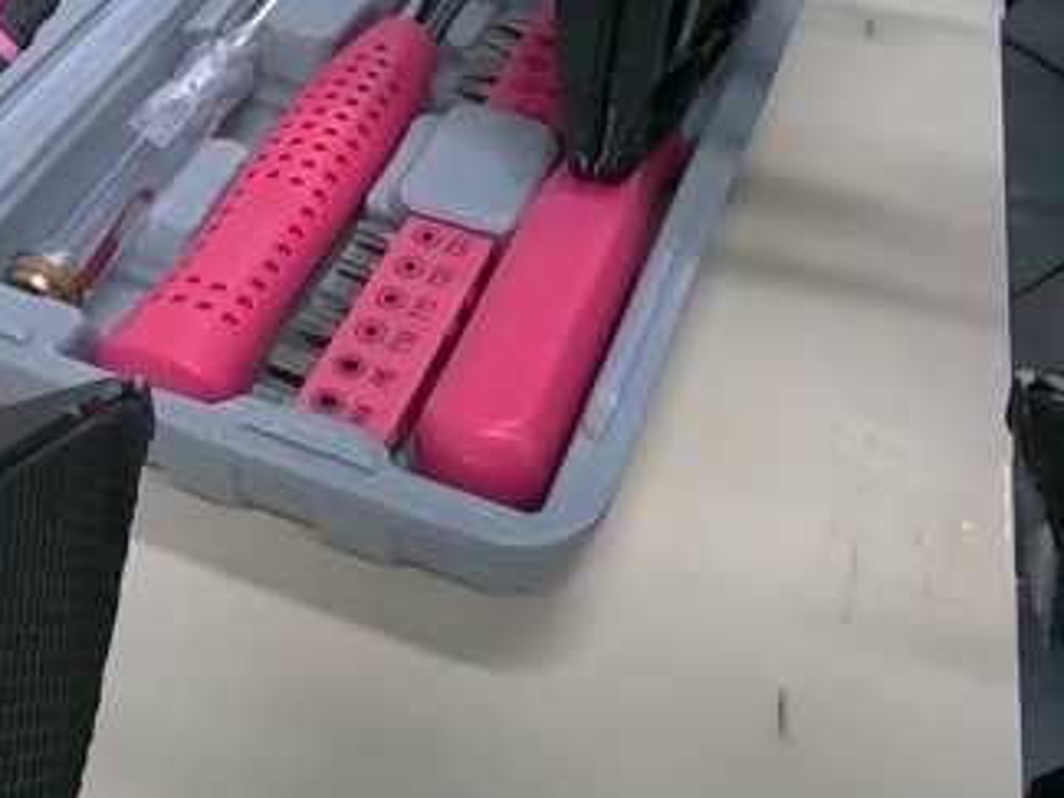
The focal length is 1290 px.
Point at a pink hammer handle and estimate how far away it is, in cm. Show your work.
Pixel: (507, 399)
Endpoints: (489, 278), (613, 331)
Size in the image = √((613 − 489)² + (331 − 278)²) = 135 px
Physical size ≈ 2.2 cm
Distance = focal length × physical size ÷ size in the image = 1290 × 2.2 ÷ 135 = 21.0 cm
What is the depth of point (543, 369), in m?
0.198
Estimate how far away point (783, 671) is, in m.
0.188
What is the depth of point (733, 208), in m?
0.253
